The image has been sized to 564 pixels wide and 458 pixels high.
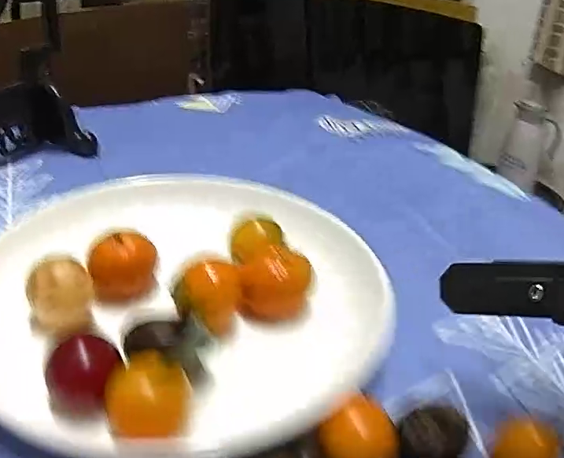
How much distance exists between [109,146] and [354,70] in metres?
1.026

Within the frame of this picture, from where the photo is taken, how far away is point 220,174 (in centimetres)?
48.8

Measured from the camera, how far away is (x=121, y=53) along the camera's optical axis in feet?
3.867

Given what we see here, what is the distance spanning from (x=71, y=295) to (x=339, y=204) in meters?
0.269

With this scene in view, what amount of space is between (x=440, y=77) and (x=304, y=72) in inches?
20.45

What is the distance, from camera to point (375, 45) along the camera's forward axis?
1.406 meters

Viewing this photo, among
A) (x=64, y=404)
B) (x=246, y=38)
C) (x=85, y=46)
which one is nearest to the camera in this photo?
(x=64, y=404)

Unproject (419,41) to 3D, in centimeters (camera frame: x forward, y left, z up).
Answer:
(146.3, -44.1, 63.3)

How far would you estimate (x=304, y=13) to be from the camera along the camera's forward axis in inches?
50.07

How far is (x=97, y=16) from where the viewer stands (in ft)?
3.634

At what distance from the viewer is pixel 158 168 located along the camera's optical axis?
19.71 inches

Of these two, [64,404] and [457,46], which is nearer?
[64,404]

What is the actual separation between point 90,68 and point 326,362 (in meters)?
1.156

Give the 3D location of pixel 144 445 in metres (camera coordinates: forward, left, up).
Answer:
(0.179, 0.057, -0.087)

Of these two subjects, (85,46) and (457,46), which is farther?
(457,46)

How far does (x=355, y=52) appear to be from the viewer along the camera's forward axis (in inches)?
54.71

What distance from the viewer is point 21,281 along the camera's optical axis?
0.280 m

